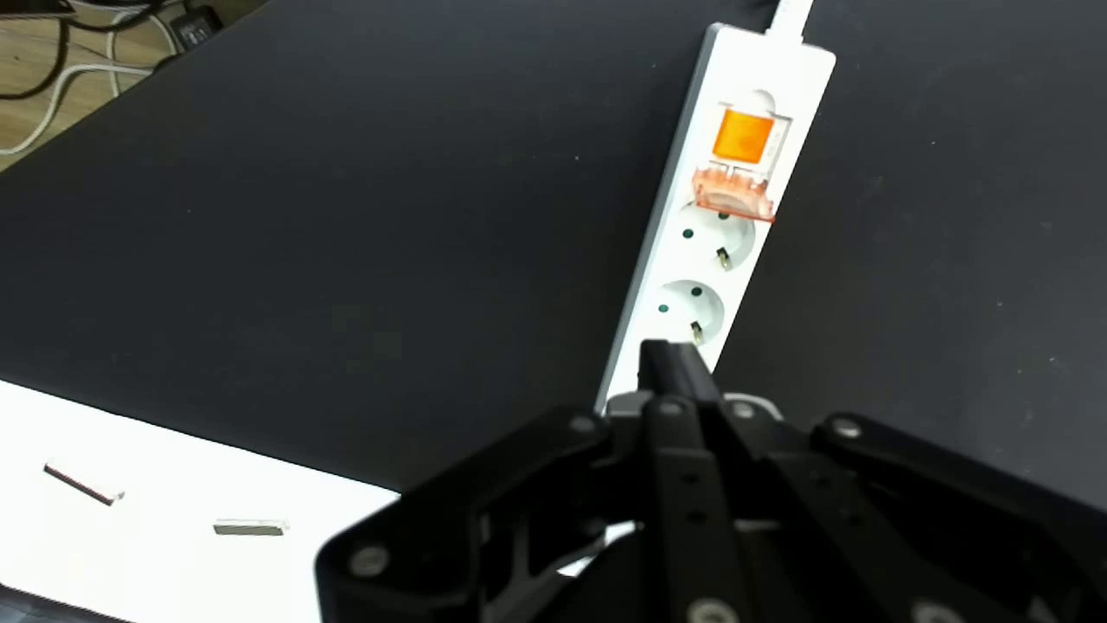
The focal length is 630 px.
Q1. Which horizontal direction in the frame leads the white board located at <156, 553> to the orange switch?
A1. Right.

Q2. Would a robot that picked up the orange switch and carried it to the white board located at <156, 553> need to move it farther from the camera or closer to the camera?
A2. Farther.

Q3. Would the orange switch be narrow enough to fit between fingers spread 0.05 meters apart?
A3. Yes.

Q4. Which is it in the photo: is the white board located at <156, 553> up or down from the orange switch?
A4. Down.

